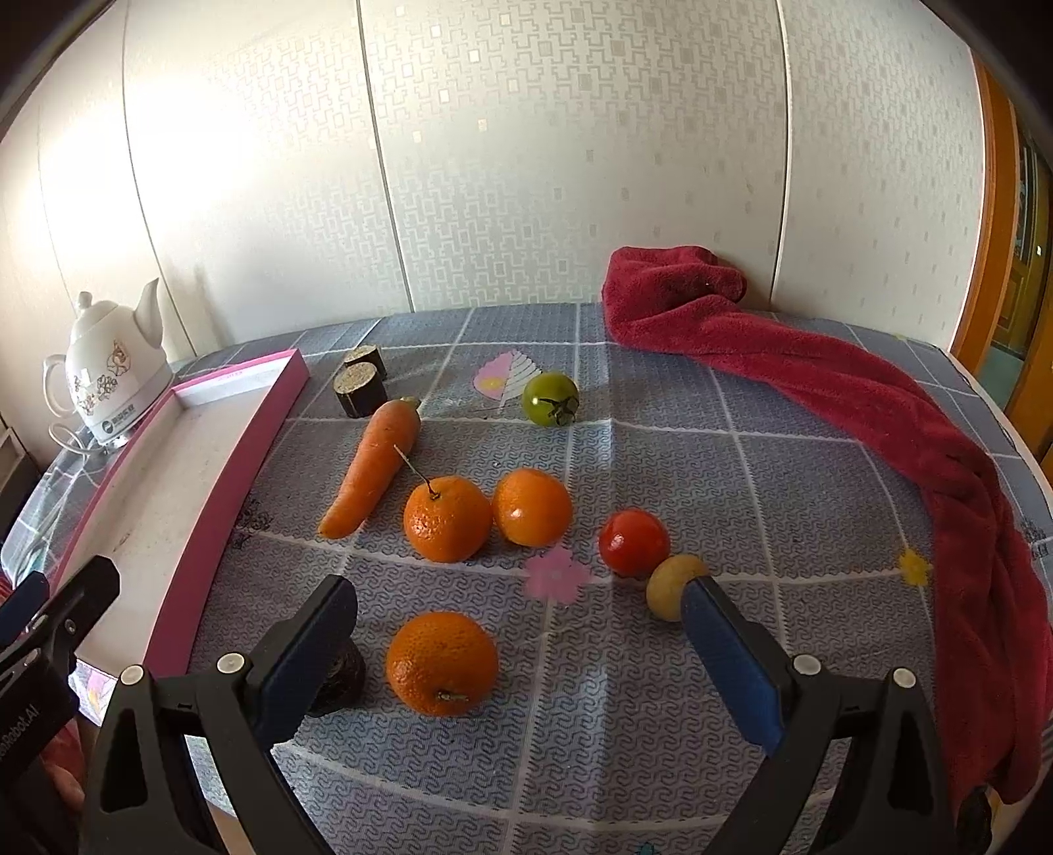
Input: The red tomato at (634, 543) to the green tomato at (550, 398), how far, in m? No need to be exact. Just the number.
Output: 0.10
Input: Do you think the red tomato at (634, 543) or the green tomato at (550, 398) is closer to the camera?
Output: red tomato
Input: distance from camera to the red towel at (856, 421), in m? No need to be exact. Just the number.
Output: 0.20
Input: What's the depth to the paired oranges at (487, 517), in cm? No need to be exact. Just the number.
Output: 17
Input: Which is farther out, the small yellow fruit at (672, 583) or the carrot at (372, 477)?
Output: carrot
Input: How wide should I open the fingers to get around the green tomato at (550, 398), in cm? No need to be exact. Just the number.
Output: 3
